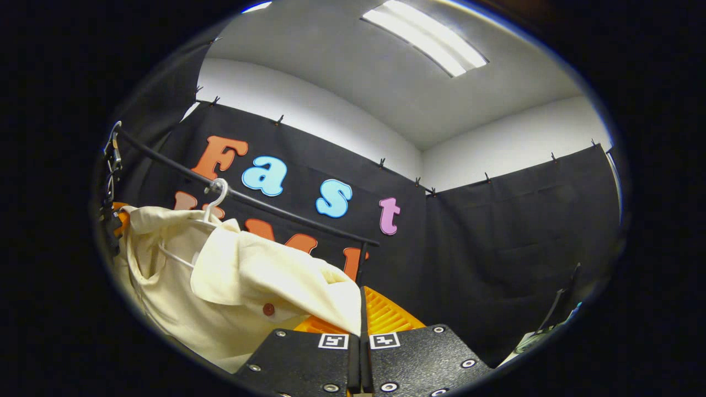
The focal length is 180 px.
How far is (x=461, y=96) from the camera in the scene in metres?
1.41

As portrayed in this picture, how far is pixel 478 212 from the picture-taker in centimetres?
102.8

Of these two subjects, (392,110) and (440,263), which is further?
(392,110)

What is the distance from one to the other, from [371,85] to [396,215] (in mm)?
1807

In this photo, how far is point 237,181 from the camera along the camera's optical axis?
2.586ft

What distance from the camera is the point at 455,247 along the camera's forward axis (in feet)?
3.46

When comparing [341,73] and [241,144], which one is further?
[341,73]

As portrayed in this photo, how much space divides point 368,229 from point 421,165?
6.222ft

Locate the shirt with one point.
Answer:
[231,281]

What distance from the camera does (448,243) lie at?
1111 millimetres

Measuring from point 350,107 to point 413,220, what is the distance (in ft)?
5.86

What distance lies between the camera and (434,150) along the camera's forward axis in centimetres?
230.6

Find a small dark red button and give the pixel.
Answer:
(268, 309)

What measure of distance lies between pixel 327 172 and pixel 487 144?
74.43 inches

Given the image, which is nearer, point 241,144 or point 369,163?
point 241,144

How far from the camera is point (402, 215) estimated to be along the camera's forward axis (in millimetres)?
1251

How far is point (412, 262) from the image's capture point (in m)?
1.15

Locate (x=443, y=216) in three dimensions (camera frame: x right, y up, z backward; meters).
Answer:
(0.700, -0.126, -1.259)

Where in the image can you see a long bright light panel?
(424,38)

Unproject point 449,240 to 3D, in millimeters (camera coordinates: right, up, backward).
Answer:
(689, -312, -1120)
